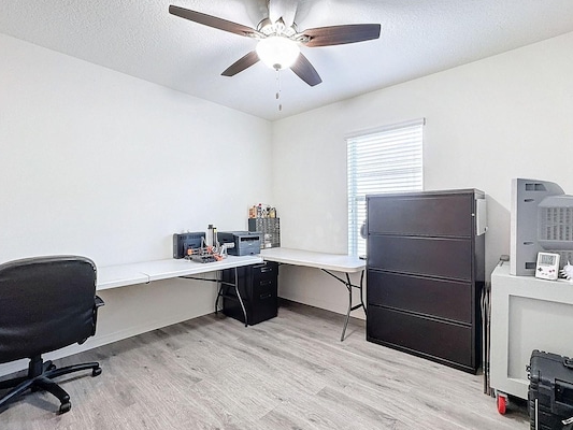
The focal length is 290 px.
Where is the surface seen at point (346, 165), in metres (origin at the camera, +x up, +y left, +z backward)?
(0.62, -0.75, -3.54)

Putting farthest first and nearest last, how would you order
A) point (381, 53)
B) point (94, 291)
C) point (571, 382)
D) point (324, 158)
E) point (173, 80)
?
point (324, 158)
point (173, 80)
point (381, 53)
point (94, 291)
point (571, 382)

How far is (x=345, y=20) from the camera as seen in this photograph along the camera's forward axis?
6.65 feet

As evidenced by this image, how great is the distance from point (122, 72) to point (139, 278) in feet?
6.78

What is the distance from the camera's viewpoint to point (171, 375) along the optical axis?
2.32 m

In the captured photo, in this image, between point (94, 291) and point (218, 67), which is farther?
point (218, 67)

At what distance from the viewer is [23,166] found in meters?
2.45

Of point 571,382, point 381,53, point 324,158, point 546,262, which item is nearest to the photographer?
point 571,382

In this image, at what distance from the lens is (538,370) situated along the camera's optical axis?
1418mm

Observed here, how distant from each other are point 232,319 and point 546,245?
9.99 feet

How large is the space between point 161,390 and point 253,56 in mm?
2502

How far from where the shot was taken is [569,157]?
213cm

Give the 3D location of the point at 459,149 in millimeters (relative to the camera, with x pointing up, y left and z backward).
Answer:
(620, -1647, -2673)

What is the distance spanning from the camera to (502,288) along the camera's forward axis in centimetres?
180

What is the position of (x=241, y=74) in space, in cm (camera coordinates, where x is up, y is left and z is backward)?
(139, 44, -288)

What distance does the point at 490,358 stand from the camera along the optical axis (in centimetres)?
186

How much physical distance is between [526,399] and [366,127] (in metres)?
2.73

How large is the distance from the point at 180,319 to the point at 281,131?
2837mm

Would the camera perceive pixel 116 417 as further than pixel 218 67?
No

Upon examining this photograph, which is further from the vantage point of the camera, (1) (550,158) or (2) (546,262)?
(1) (550,158)

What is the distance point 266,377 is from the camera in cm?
226

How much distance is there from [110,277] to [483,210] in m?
3.10

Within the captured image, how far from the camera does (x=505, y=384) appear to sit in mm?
1779
